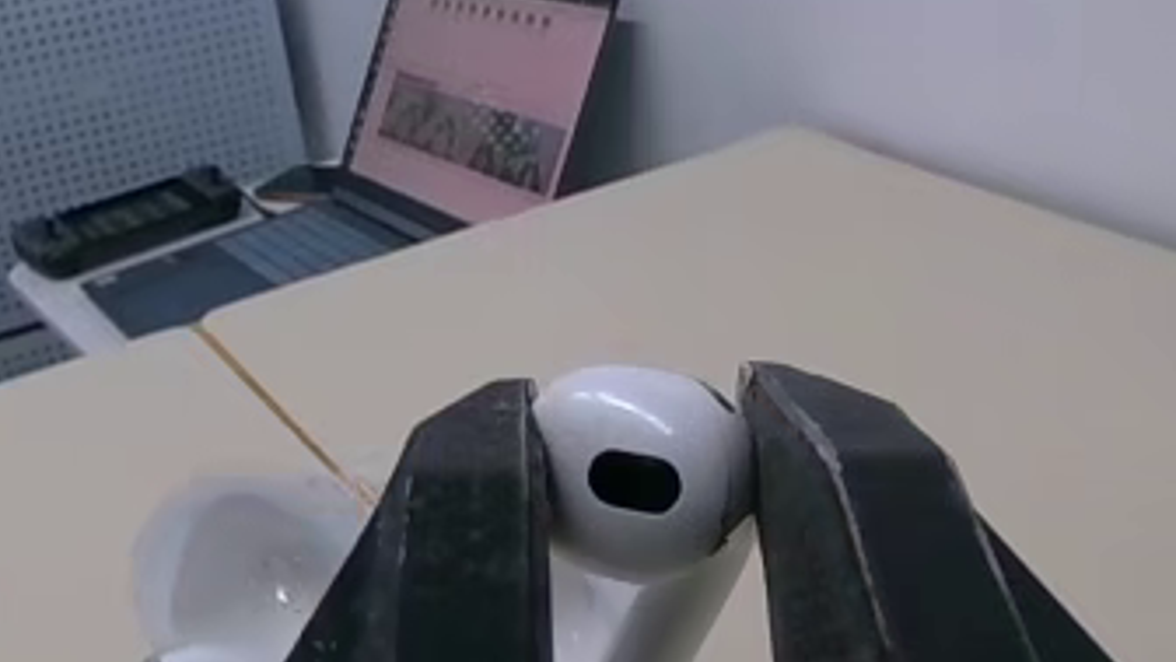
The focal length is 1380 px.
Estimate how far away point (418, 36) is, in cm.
112.9
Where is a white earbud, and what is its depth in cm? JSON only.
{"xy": [645, 450], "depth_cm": 9.8}
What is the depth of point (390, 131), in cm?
114.4
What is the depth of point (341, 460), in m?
0.556
